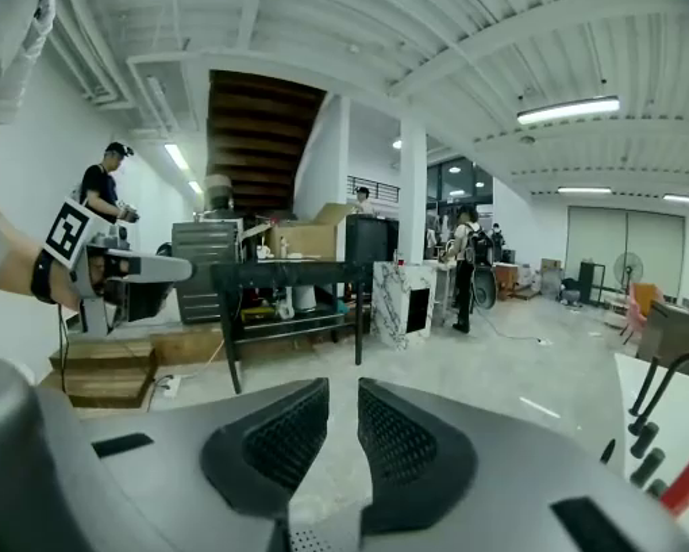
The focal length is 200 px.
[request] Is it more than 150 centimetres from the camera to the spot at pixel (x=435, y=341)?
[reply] Yes
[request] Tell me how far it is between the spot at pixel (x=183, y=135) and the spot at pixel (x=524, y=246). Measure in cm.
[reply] 844.0 centimetres
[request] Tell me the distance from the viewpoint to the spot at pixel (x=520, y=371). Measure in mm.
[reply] 1446 millimetres
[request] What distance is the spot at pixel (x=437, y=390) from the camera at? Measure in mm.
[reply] 1331 millimetres
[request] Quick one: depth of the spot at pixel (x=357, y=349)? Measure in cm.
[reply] 163.6 centimetres
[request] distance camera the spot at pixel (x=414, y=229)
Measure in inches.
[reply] 93.1 inches
